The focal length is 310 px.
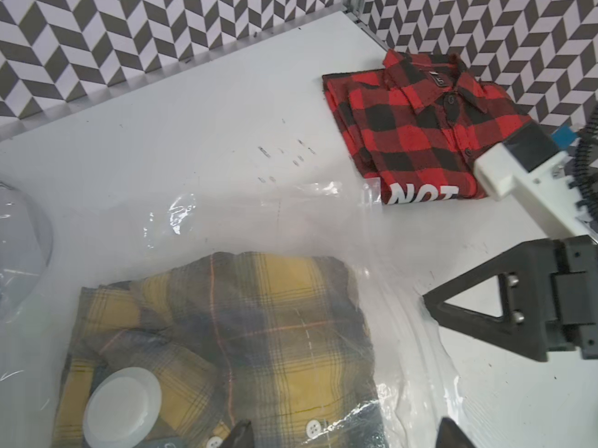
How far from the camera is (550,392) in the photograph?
32.0 cm

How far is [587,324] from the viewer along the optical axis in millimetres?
153

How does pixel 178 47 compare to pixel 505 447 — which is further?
pixel 178 47

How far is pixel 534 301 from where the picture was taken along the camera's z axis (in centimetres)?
16.4

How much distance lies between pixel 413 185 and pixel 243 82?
0.27 m

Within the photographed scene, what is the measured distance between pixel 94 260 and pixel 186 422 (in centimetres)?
18.8

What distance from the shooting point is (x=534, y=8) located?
0.43 meters

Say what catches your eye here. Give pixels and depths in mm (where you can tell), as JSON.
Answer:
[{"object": "round white valve cap", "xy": [124, 410]}, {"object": "yellow plaid shirt", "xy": [246, 328], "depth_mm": 237}, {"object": "vacuum bag", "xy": [407, 351], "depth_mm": 315}]

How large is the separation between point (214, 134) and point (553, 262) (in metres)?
0.37

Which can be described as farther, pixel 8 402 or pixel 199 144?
pixel 199 144

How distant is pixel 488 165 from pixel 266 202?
0.23 metres

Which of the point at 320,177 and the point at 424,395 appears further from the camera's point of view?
the point at 320,177

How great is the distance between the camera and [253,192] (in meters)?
0.38

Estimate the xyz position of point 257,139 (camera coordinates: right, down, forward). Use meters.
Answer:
(-0.051, -0.101, 0.411)

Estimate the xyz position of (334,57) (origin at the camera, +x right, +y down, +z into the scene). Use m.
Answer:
(0.061, -0.250, 0.509)

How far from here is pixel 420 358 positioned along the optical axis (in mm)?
314

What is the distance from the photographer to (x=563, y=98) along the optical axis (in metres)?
0.44

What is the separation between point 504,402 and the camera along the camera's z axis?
1.007 feet
